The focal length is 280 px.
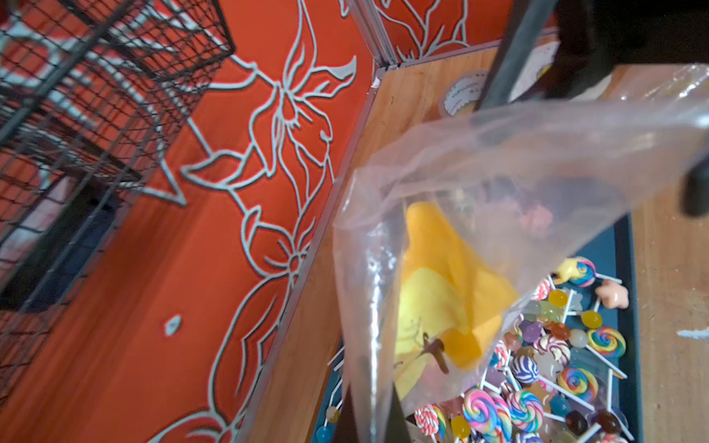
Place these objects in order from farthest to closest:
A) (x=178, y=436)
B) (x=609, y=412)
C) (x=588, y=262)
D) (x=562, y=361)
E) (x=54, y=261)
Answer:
(x=178, y=436) > (x=588, y=262) > (x=562, y=361) > (x=609, y=412) > (x=54, y=261)

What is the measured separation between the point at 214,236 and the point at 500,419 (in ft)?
1.134

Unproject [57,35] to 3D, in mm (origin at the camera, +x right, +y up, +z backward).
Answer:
(-239, 141, -230)

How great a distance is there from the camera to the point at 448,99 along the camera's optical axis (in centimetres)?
39.1

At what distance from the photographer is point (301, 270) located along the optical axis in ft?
1.534

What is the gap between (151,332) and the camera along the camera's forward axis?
31.0 cm

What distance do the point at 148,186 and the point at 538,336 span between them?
40.3 centimetres

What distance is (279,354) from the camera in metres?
0.395

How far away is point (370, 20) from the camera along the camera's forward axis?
21.69 inches

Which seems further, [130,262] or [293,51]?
[293,51]

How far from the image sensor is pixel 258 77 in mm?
388

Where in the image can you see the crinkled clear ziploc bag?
(502, 167)

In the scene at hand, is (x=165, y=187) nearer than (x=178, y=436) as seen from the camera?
Yes

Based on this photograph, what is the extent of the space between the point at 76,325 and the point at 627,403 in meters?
0.463

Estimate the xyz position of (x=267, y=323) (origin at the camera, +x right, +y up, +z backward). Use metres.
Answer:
(-0.129, -0.142, -0.426)

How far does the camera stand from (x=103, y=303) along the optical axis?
0.901 ft

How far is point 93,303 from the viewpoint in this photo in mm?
269

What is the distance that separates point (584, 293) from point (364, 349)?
27.1 cm
